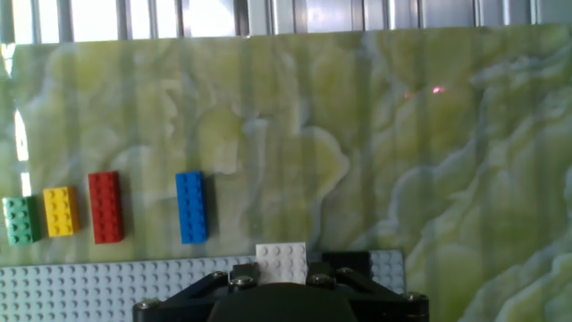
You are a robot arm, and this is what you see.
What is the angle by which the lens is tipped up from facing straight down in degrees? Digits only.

2

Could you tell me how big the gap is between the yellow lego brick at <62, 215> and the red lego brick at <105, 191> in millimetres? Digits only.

11

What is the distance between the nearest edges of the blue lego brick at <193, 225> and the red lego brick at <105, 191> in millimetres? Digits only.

37

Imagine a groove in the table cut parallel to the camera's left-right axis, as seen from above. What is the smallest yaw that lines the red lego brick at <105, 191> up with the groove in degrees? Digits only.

84

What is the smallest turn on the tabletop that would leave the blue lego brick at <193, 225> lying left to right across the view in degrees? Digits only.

85

